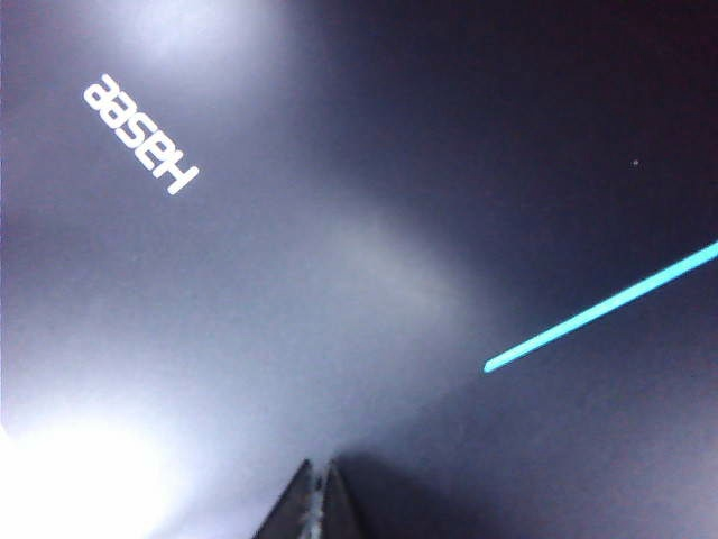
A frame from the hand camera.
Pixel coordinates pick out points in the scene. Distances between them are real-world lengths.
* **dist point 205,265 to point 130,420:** 3 cm
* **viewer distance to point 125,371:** 10 cm
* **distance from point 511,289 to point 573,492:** 3 cm
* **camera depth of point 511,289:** 9 cm
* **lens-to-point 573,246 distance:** 9 cm
